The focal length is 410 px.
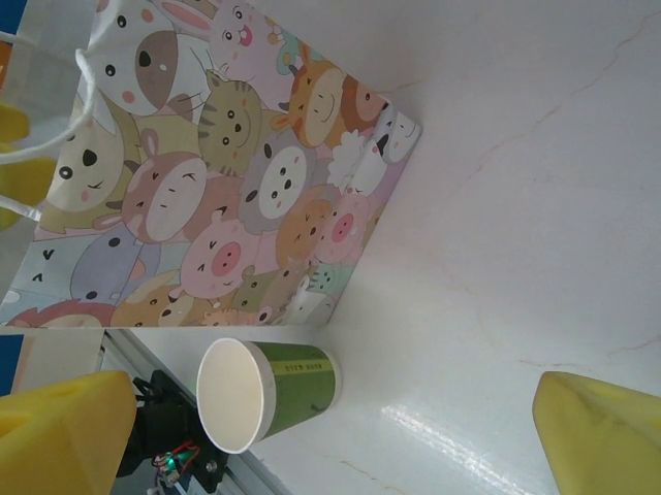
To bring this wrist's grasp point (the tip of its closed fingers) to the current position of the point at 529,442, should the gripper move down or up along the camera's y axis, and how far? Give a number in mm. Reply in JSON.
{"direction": "down", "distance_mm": 100}

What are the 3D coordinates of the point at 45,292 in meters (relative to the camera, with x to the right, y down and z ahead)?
(-0.140, 0.022, 0.200)

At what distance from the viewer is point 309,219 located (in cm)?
31.1

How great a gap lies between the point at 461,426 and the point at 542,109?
0.245 metres

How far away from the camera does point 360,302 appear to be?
38.3cm

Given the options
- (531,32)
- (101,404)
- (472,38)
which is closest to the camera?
(101,404)

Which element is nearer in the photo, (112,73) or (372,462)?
(112,73)

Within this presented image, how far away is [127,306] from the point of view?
24.1cm

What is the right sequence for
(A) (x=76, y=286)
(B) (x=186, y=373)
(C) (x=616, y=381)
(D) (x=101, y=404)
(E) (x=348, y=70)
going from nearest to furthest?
(D) (x=101, y=404) → (A) (x=76, y=286) → (C) (x=616, y=381) → (E) (x=348, y=70) → (B) (x=186, y=373)

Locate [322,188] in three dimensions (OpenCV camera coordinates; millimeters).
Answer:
(-4, -45, 306)

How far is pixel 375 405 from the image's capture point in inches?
14.08

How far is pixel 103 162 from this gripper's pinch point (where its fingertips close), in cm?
15.8

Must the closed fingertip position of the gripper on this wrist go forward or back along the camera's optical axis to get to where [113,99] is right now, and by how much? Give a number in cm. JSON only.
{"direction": "forward", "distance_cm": 8.4}

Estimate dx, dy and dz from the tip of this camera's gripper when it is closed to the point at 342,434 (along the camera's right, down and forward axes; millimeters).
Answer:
(12, 141, 283)

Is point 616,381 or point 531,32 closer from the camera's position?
point 616,381

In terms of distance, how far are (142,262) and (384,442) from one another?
251mm

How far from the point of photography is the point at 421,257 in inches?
13.69

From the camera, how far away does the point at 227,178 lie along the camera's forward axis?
0.790ft

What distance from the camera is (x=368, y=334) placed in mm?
373

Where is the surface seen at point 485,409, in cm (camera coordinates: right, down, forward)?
(11.6, 11.9, 29.6)

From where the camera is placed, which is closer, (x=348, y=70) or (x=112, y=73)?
(x=112, y=73)

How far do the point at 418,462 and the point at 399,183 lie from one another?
0.779ft

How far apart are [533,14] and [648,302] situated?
22.8 centimetres

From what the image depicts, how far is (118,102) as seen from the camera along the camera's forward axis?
18.0 centimetres

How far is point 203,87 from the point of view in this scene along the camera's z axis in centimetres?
20.8

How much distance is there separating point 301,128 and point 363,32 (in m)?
0.226

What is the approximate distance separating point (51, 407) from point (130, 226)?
0.509 ft
